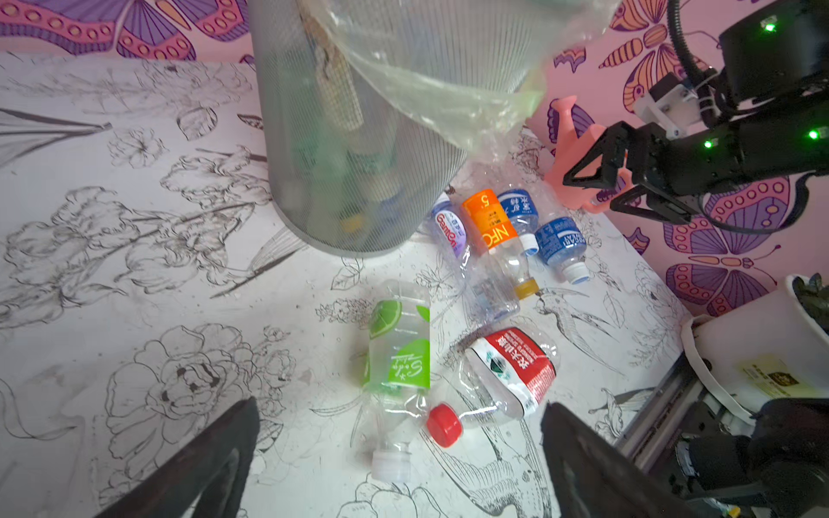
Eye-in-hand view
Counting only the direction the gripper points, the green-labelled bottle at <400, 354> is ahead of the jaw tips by 13.6 centimeters.
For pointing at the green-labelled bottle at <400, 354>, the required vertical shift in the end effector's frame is down.
